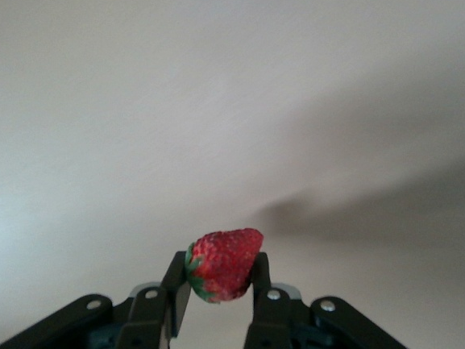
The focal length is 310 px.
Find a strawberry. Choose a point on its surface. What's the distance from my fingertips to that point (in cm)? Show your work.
Where the fingertips would meet: at (222, 270), depth ≈ 16.4 cm
Strawberry: at (220, 259), depth ≈ 13.6 cm
Forward = object depth - fingertip depth = 13.6 - 16.4 = -2.8 cm
Right of the fingertips ≈ 0.1 cm
Down from the fingertips ≈ -1.5 cm
Total distance = √(forward² + right² + down²) = √((-2.8)² + 0.1² + (-1.5)²) = 3.2 cm
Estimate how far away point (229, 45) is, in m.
0.20
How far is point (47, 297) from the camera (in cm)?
29.5
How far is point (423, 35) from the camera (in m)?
0.17
